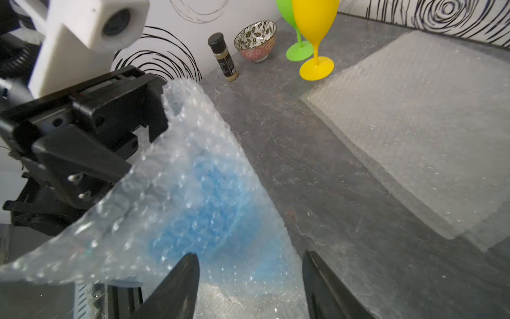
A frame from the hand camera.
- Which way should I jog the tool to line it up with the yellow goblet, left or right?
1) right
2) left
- 1
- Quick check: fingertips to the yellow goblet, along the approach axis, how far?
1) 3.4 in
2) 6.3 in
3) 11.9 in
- 3
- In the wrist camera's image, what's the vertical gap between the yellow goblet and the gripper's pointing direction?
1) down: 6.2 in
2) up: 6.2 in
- 2
